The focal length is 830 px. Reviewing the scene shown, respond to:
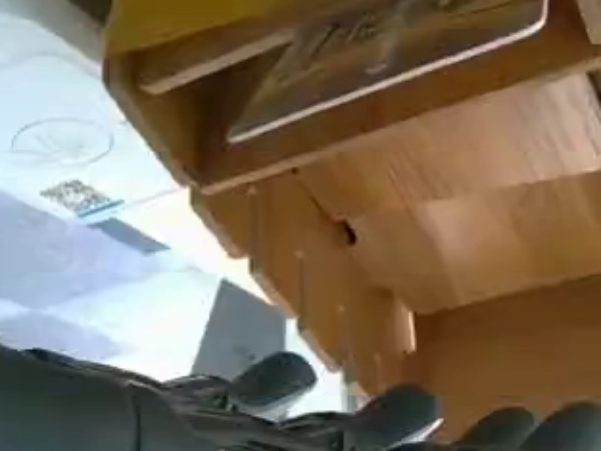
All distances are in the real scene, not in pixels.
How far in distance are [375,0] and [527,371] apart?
0.151 m

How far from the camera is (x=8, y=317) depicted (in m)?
2.477

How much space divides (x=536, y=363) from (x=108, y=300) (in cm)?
222.3

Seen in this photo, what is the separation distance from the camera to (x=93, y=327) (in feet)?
8.463

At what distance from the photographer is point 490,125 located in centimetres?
20.7

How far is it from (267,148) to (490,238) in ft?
0.319

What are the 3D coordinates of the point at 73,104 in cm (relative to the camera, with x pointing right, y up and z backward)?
(-6.6, 3.6, -25.8)

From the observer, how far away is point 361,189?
0.811ft

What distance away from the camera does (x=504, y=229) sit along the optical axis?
10.13 inches

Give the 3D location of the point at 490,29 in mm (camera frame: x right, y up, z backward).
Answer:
(28, 29, -119)

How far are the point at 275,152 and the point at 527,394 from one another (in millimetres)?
126

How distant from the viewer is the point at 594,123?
0.638 ft

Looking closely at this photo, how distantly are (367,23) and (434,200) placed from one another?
0.094m

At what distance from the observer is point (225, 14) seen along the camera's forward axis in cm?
17.9

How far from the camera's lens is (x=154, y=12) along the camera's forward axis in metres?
0.186

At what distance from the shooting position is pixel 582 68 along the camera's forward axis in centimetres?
16.1

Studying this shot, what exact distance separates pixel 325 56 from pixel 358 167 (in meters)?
0.093

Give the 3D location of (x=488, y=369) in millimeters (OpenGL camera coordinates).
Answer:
(63, -48, -273)
